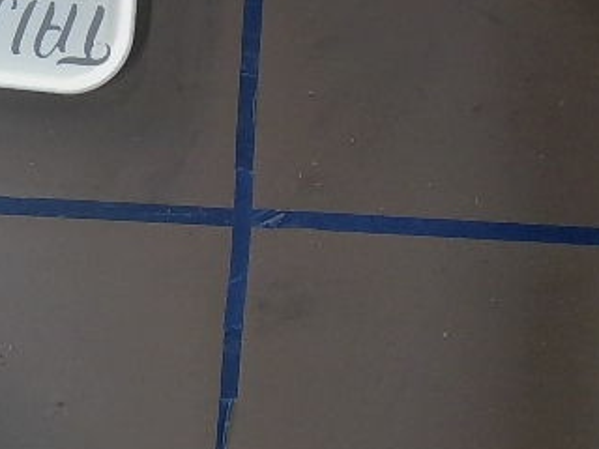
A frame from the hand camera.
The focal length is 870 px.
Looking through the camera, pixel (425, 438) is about 50.3cm away.
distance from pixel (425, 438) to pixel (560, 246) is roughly 13.1cm
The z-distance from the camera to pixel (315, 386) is 49.1cm.
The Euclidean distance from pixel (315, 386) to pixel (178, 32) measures 20.8cm.
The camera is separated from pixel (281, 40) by 46.5cm.
